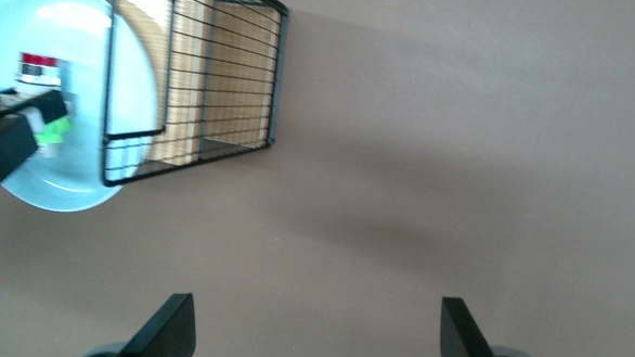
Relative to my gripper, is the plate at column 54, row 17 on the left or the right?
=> left
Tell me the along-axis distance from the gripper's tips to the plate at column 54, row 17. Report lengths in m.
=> approx. 0.190 m
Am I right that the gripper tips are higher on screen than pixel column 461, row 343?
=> yes
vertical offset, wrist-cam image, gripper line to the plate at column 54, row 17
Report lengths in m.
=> 0.149 m up
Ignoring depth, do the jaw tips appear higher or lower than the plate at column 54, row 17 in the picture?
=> lower
